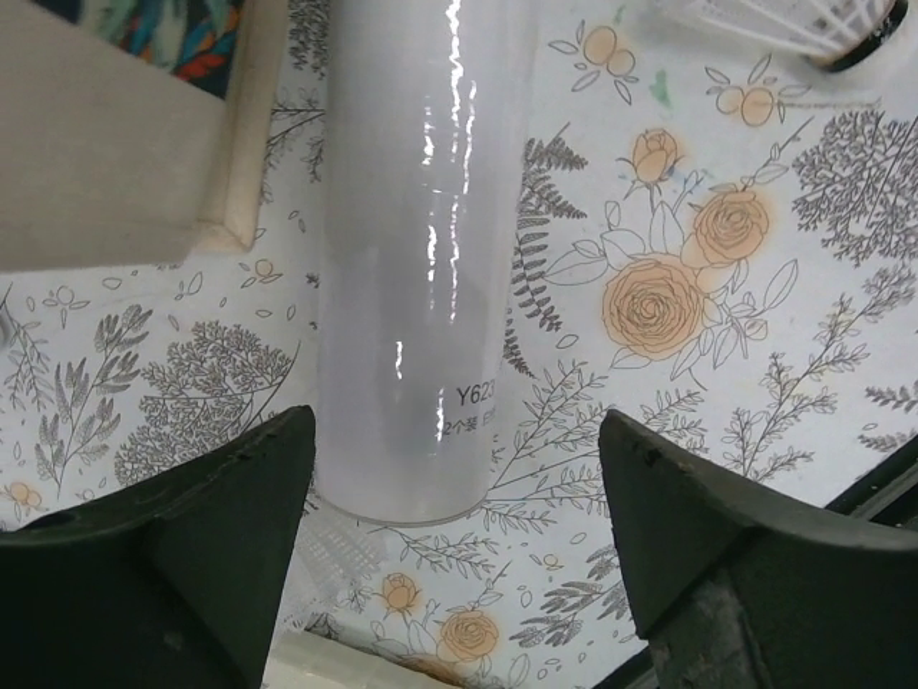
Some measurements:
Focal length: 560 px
range to the white shuttlecock at <868, 36> from gripper tips: 19 centimetres
